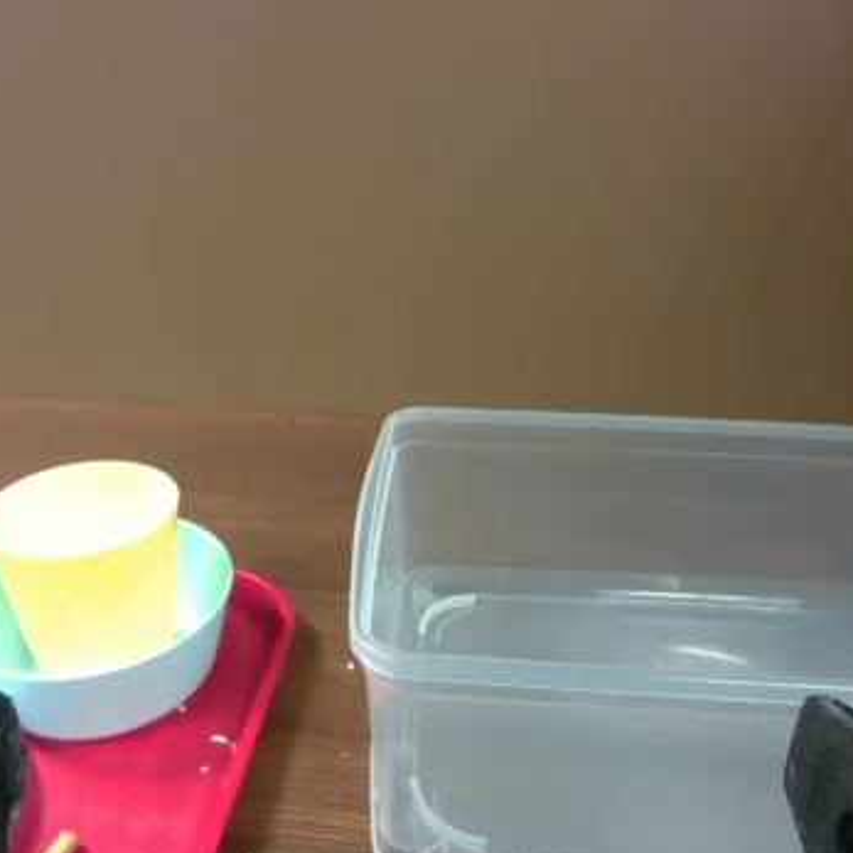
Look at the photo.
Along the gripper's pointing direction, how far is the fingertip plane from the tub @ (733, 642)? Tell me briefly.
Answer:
Still 0.239 metres.
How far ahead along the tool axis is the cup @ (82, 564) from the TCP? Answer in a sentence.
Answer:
That'd be 0.175 metres.
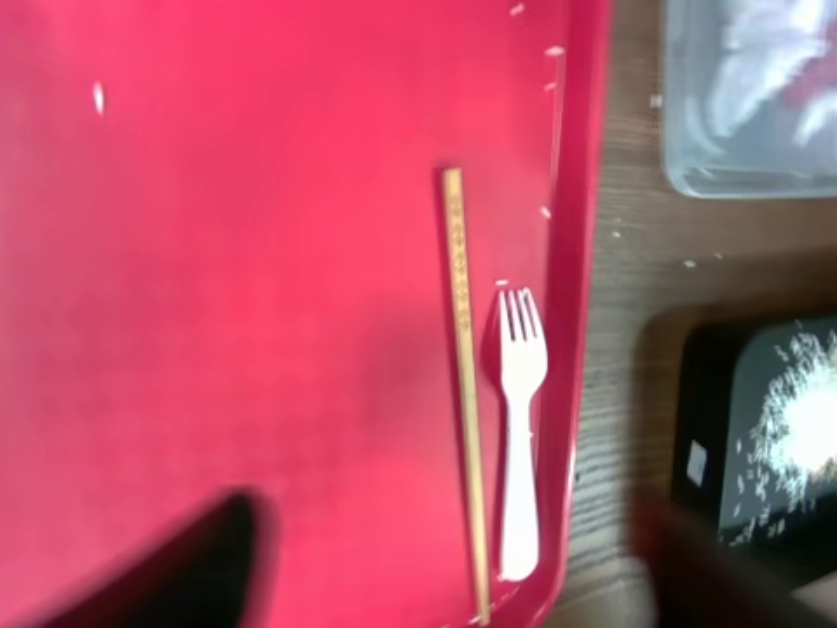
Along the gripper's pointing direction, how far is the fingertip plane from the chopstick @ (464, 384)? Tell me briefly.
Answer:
Still 0.153 metres.
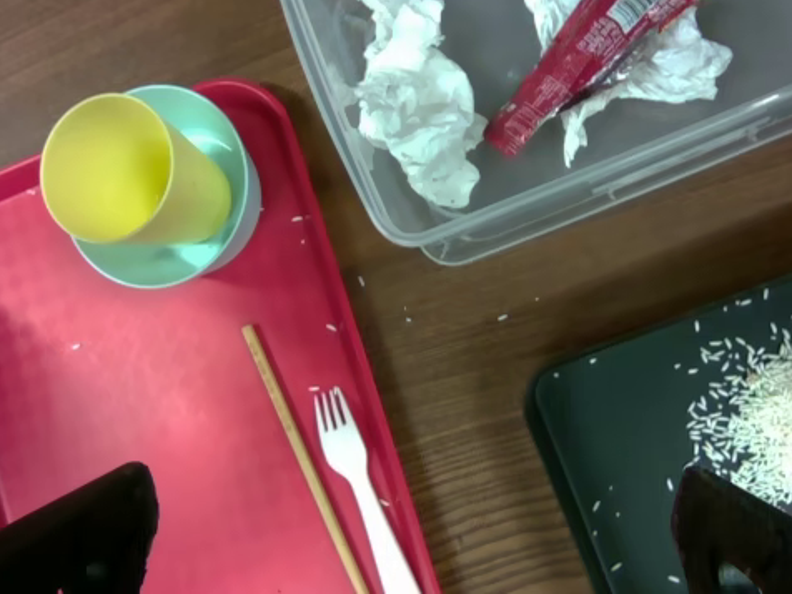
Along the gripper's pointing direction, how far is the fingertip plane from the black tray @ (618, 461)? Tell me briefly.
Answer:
Still 0.171 metres.
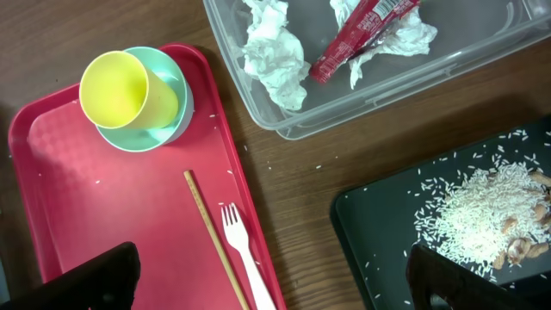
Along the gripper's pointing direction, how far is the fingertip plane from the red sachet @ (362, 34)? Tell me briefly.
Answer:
Still 0.245 metres.
